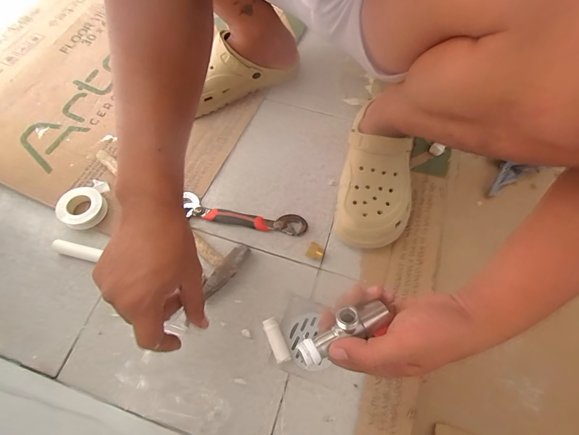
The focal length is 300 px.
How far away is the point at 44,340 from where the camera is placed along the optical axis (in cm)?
41.9

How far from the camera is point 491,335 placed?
24.4cm

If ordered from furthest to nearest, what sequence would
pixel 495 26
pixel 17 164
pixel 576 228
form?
pixel 17 164 > pixel 576 228 > pixel 495 26

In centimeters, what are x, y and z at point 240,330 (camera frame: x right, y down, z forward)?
(-7.1, 16.3, 43.6)

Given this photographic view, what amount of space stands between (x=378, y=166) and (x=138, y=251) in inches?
13.98

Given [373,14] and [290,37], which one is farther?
[290,37]

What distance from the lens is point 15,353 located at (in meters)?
0.413

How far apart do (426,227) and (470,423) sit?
0.268m

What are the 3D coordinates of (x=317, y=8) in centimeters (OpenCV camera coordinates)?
(3.6, -27.0, 38.9)

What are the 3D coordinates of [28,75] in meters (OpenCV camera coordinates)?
(-0.487, -0.266, 0.563)

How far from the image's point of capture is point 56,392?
1.183ft

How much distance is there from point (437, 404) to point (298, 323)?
210 millimetres

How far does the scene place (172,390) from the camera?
1.288 feet

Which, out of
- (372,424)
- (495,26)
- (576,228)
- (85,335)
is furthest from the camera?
(85,335)

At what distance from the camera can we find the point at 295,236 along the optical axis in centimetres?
49.1

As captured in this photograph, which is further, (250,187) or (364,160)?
(250,187)

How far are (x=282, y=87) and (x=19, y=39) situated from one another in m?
0.540

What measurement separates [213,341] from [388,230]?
0.981 feet

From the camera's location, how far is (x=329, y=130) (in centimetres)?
58.1

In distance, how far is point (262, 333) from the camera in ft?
1.430

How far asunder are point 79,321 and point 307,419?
34.9cm

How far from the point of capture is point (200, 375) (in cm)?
40.8
